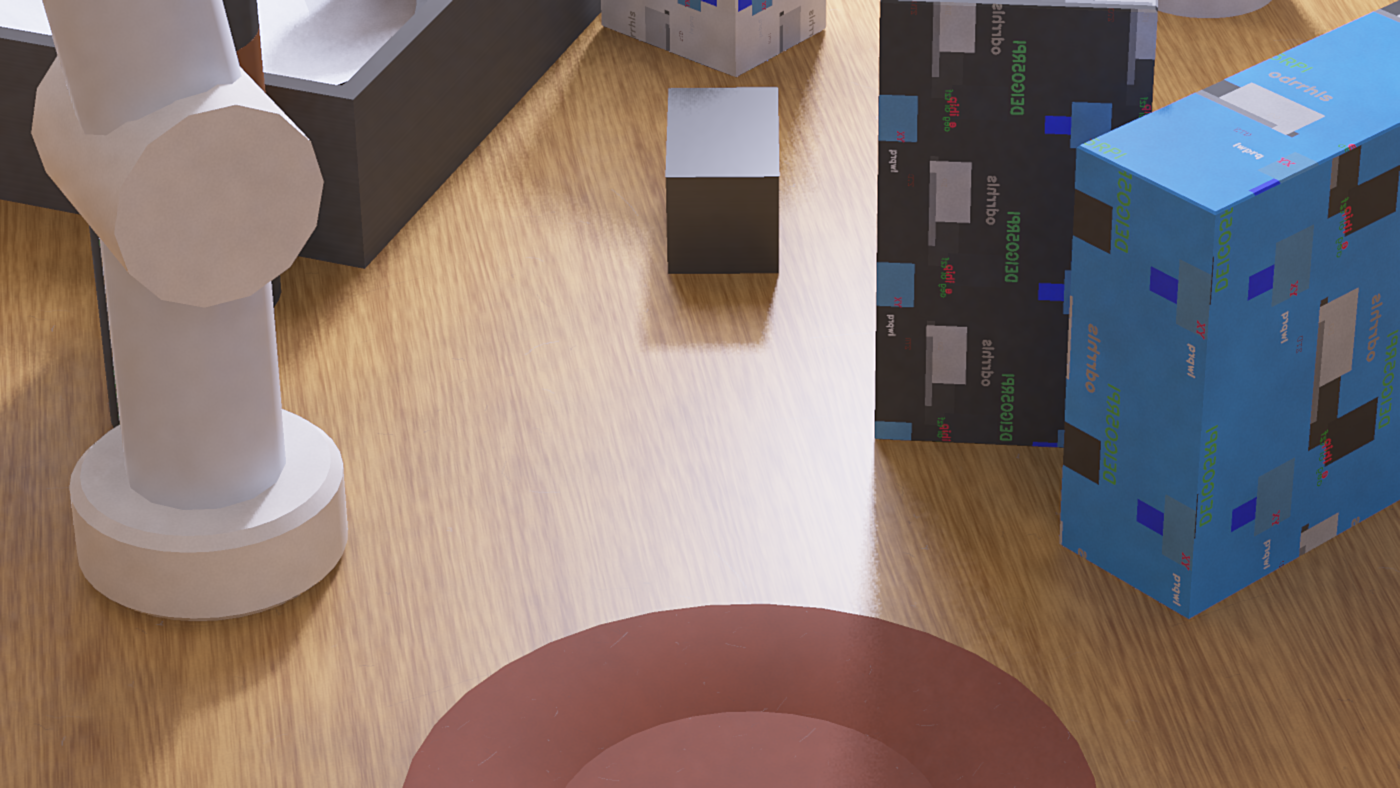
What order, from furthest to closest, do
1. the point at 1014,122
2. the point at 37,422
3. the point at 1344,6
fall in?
the point at 1344,6 > the point at 37,422 > the point at 1014,122

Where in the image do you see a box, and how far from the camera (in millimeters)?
(989,203), 1342 millimeters

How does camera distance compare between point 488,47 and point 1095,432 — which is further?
point 488,47

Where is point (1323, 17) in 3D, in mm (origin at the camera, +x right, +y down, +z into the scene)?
(274, -165, 1687)

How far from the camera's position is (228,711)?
1264mm

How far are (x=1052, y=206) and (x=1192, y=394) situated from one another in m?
0.113

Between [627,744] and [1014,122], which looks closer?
[627,744]

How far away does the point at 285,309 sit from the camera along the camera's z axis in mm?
1485

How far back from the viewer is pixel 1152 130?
4.148ft

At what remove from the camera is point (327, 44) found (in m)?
1.635

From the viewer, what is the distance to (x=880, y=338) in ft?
4.516

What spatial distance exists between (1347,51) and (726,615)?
28.7cm

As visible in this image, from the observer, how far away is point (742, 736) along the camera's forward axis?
124.2cm

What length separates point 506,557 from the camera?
4.391ft

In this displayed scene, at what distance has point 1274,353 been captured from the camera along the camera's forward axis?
1.271 m

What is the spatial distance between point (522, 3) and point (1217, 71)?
0.299m

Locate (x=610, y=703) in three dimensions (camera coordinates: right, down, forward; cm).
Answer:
(-2.9, 10.1, 125.1)

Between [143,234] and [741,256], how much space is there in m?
0.336
